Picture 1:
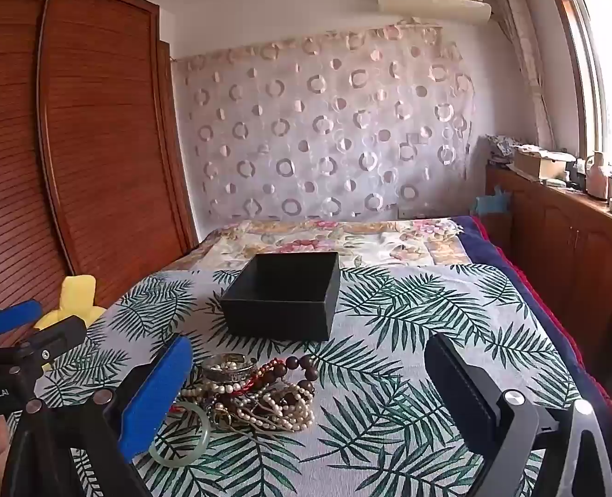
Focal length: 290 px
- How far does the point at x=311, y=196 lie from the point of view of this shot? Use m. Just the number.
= 2.21
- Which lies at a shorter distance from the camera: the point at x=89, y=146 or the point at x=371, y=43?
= point at x=89, y=146
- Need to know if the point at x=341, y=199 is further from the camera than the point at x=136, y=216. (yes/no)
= yes
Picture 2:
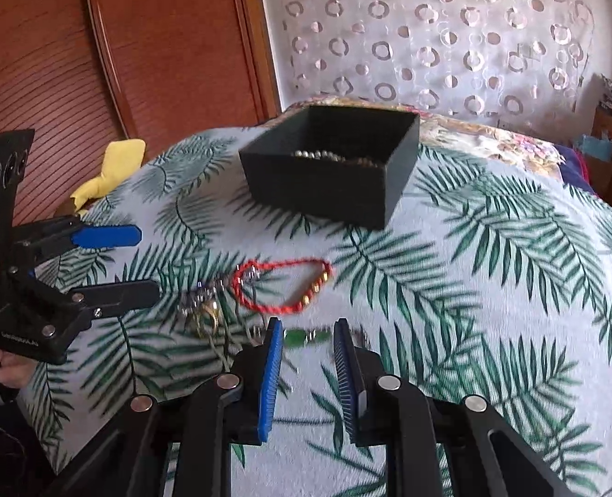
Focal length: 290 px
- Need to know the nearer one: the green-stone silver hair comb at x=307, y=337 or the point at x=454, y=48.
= green-stone silver hair comb at x=307, y=337
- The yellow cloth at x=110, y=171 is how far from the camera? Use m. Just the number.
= 0.54
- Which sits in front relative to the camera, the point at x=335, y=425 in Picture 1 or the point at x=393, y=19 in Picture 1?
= point at x=335, y=425 in Picture 1
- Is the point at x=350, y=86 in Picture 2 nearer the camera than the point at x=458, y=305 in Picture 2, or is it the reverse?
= point at x=458, y=305 in Picture 2
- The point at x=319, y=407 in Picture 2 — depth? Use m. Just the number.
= 0.13
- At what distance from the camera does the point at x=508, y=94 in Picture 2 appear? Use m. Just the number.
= 1.32
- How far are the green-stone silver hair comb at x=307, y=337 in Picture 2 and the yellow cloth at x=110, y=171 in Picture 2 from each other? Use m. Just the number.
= 0.64
